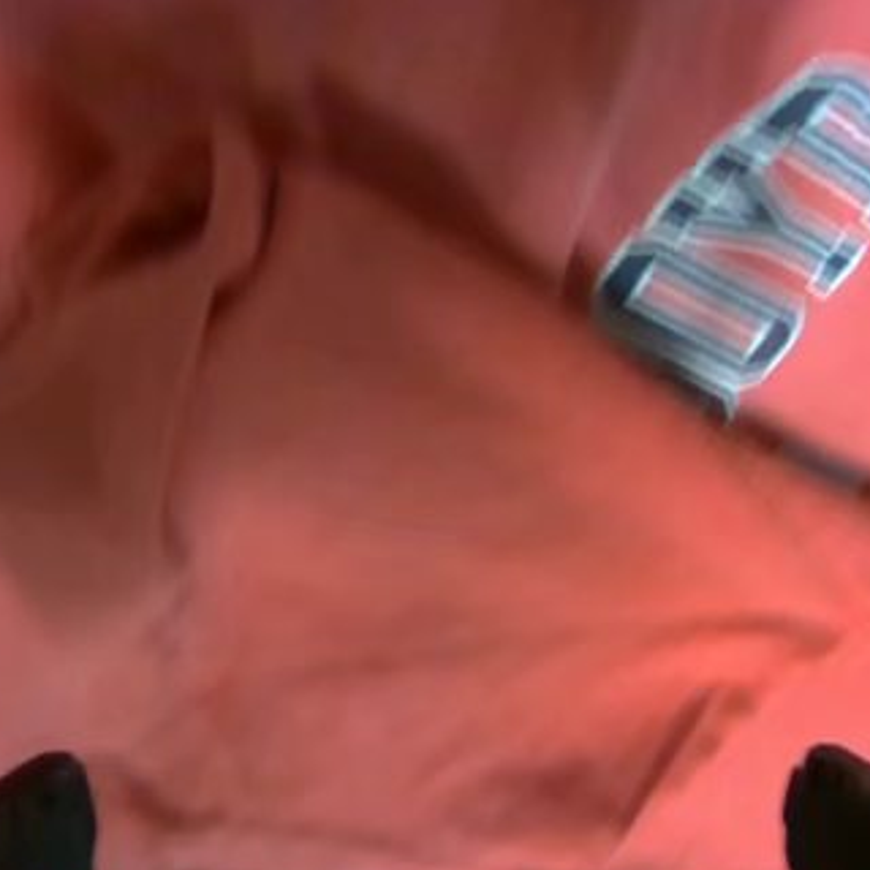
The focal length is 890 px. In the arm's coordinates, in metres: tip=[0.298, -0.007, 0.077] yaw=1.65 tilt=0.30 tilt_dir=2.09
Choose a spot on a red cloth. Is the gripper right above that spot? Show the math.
Red cloth: at (281, 534)
Going straight down, the gripper lands at: (333, 552)
Error right in the picture ≈ -0.009 m
Error up in the picture ≈ 0.005 m
Picture right, in the arm's axes = (cos(yaw), sin(yaw)) = (cos(1.65), sin(1.65)) = (-0.079, 0.997)
Picture up, in the arm's axes = (-sin(yaw), cos(yaw)) = (-0.997, -0.079)
Move = error right × picture right + error up × picture up = -0.009 × (-0.079, 0.997) + 0.005 × (-0.997, -0.079) = (-0.004, -0.009) m
New position = tip + move = (0.298, -0.007) + (-0.004, -0.009) = (0.294, -0.016) m
Length of the move = √((-0.004)² + (-0.009)²) = 0.010 m
Lined up (within 0.02 m)? 0.010 < 0.02, so yes
